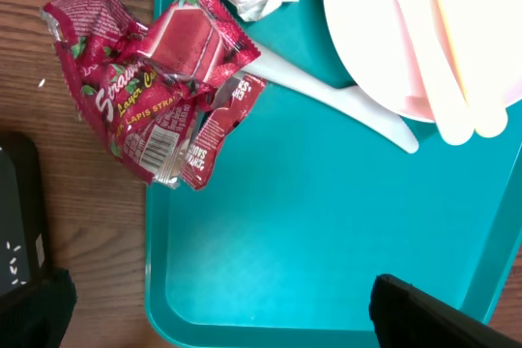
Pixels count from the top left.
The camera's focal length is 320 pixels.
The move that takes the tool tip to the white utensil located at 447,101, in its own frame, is fourteen centimetres right, three centimetres up and thirteen centimetres forward.
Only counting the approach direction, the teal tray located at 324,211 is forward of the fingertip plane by fourteen centimetres.
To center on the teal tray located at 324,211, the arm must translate right.
